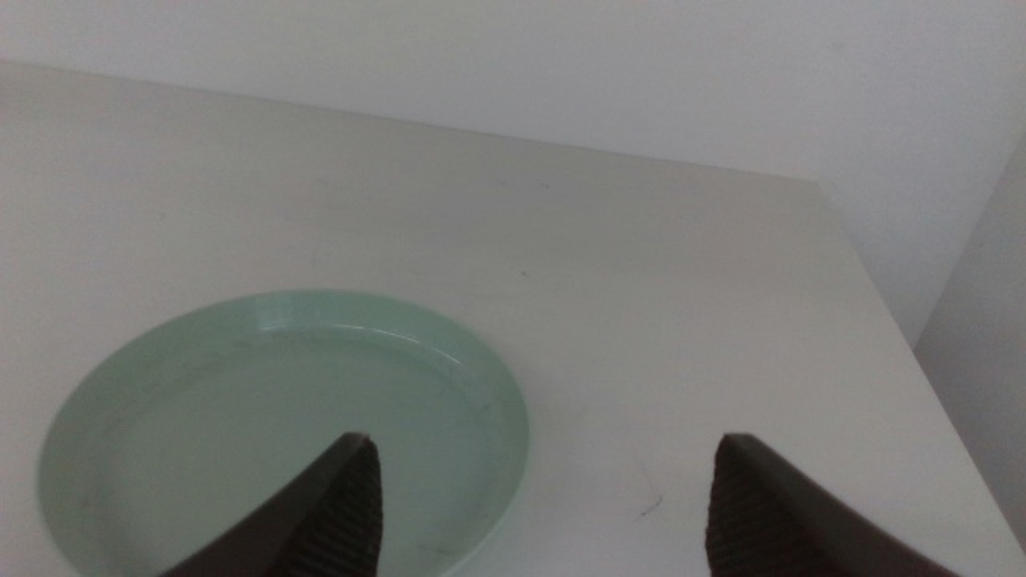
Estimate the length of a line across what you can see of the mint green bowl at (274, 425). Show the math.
Physical span ≈ 19.2 cm
Edge pixels: (48, 433), (528, 433)
Span in the image = 528 - 48 = 480 px
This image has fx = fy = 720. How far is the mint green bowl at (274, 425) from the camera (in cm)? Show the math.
Depth = focal length · physical span / span in the image = 720 · 19.2 / 480 = 28.8 cm
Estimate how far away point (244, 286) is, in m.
0.408
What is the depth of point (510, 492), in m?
0.293
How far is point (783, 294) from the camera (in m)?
0.468
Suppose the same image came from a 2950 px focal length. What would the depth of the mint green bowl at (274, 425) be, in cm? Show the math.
Depth = focal length · physical span / span in the image = 2950 · 19.2 / 480 = 118.0 cm
